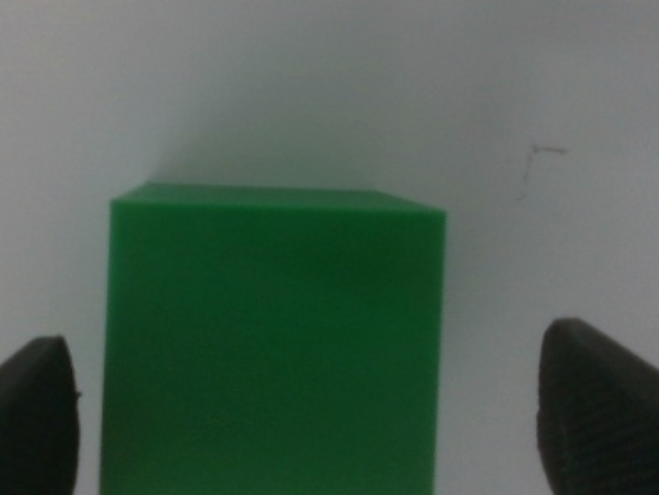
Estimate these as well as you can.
In this image, how far are the gripper's fingertips from the green cube @ [273, 327]? Roughly is fine.
1 centimeter
